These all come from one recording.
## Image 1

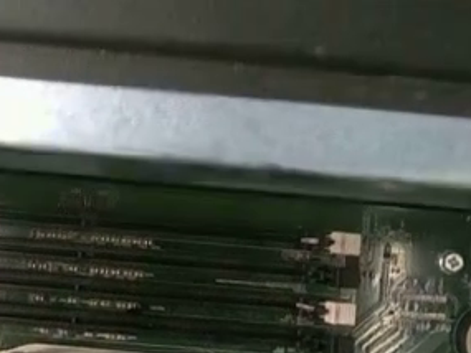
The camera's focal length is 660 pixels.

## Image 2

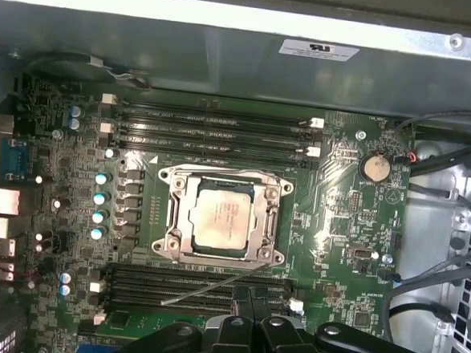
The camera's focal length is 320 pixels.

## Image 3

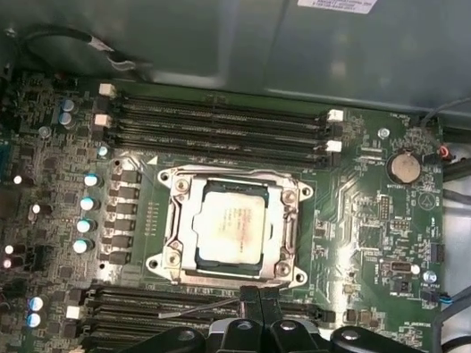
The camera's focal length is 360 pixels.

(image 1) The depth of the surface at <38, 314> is 20.0cm.
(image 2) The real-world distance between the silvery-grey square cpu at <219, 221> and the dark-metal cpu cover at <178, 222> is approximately 3.1cm.
